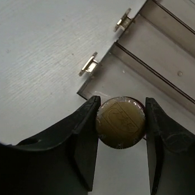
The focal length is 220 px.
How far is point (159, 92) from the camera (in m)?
0.347
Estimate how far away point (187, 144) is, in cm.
7.1
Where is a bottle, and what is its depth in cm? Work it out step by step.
Location: (119, 122)
Edge pixels: (120, 96), (120, 148)
Size in the image = 148 − 96 = 52 px
Physical size ≈ 2.8 cm
Depth = focal length × physical size ÷ size in the image = 220 × 2.8 ÷ 52 = 11.8 cm
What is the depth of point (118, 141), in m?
0.118
